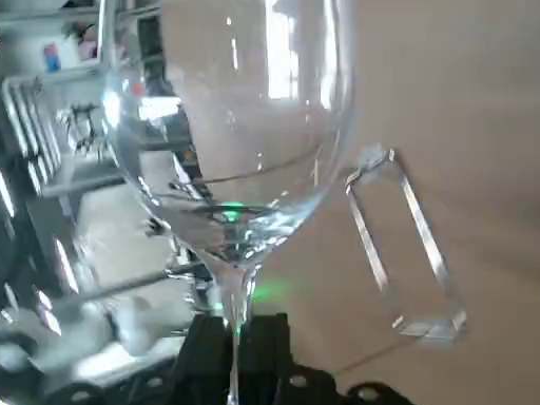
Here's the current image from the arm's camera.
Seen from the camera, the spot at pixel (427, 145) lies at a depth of 38.5 cm.
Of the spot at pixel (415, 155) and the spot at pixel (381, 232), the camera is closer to the spot at pixel (415, 155).
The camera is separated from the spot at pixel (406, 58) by 38.2 cm.
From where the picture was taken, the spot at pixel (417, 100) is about 38.4 cm away.
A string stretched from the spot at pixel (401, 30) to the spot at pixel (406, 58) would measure 2.6 cm.
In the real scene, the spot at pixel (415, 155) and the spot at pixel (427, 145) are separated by 2.3 cm, point to point.
